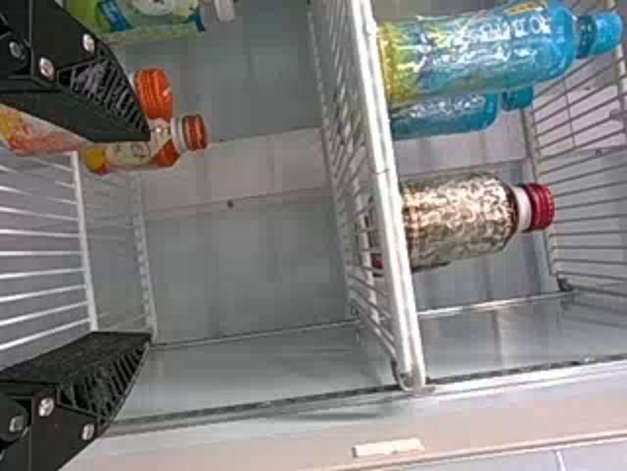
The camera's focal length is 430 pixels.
Nearer to camera: the spot at (486, 169), or the spot at (426, 446)?
It's the spot at (426, 446).
How much distance lies between the spot at (524, 287) and the spot at (426, 446), point to point? Roughly is fine.
The distance is about 46cm.
Which sits in front relative to the camera, the spot at (204, 52) or the spot at (18, 418)?
That would be the spot at (18, 418).
